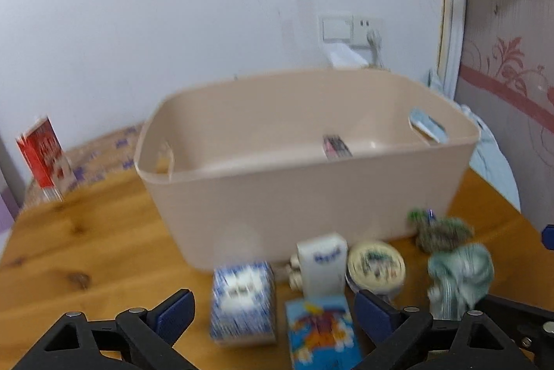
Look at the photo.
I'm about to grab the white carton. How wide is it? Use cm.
approximately 3.3 centimetres
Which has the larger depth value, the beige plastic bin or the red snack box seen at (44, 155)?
the red snack box
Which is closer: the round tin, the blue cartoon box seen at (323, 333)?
the blue cartoon box
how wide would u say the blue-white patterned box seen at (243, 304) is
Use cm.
approximately 5.0 centimetres
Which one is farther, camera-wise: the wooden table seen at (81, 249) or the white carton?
the wooden table
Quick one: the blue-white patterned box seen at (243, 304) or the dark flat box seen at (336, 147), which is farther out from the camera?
the dark flat box
